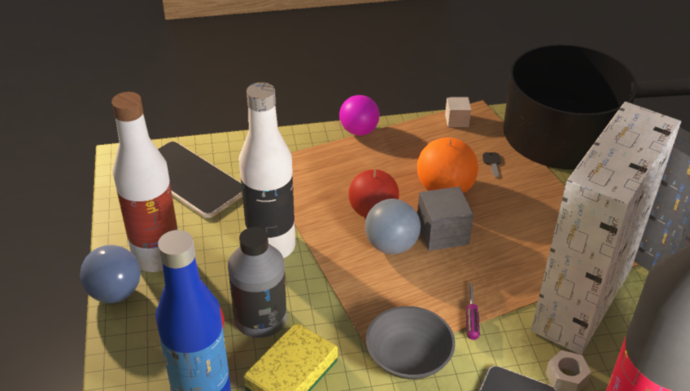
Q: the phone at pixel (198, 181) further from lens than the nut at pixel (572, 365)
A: Yes
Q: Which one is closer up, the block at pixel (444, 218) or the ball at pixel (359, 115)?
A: Going with the block.
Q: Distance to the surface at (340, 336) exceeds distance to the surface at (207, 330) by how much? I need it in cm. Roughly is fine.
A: 17cm behind.
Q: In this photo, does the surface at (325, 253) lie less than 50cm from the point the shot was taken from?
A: No
